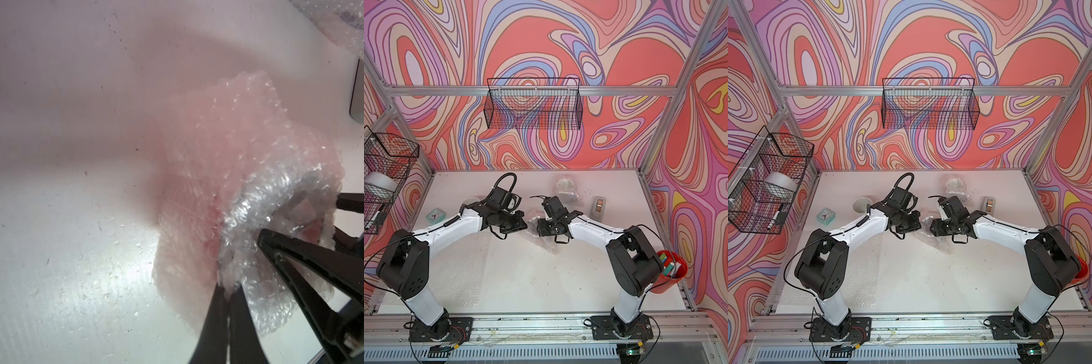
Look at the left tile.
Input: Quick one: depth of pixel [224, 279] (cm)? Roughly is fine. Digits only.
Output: 9
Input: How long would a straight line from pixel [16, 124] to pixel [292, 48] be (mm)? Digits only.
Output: 239
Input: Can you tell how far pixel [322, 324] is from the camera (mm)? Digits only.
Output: 109
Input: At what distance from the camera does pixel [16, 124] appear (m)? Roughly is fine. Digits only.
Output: 0.14
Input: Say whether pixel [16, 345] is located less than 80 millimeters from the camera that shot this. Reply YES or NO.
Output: NO
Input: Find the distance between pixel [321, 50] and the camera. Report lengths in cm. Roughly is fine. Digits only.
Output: 21
